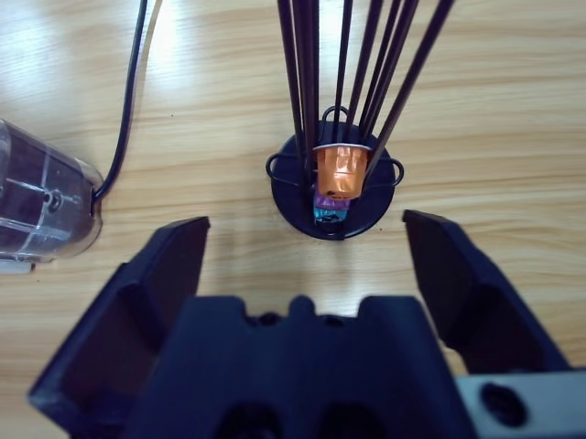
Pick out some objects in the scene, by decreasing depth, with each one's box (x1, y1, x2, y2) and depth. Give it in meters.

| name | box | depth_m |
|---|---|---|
| clear plastic container | [0, 119, 103, 262] | 0.199 |
| orange coffee capsule | [315, 144, 369, 199] | 0.151 |

